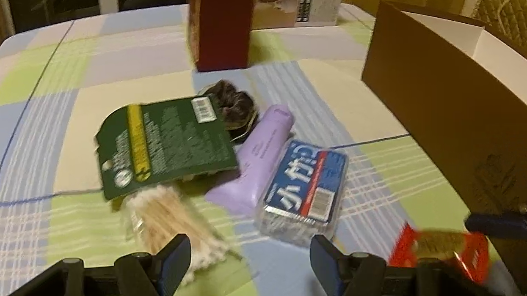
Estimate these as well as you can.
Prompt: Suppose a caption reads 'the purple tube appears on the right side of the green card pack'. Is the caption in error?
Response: no

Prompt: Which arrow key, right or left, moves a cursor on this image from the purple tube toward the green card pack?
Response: left

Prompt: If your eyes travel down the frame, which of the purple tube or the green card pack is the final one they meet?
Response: the purple tube

